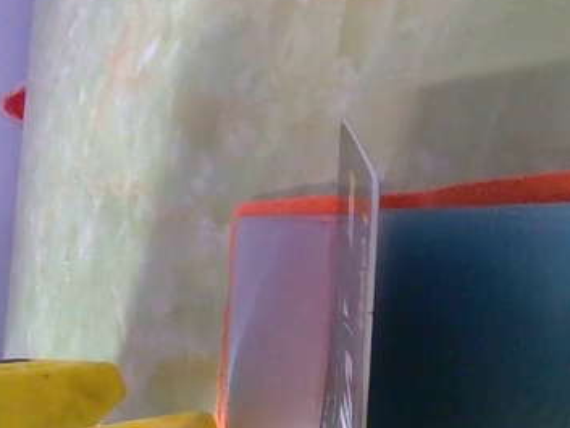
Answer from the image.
<question>20 centimeters: is the card holder located at (541,346) farther than that from the camera? Reply YES or NO.</question>
<answer>NO</answer>
<question>Give the range difference of the spot at (115,120) relative to the spot at (472,57). Use centimetres.</question>
<answer>approximately 20.0 centimeters</answer>
<question>Estimate the true distance between the card holder located at (541,346) and the spot at (472,57). Use centimetres.</question>
<answer>approximately 5.8 centimeters</answer>
<question>Tell me the distance from the viewpoint to the spot at (364,117). Use centimetres.</question>
<answer>approximately 14.7 centimeters</answer>
<question>Need depth of the spot at (188,291) from the camera. Use centimetres.</question>
<answer>approximately 22.4 centimeters</answer>
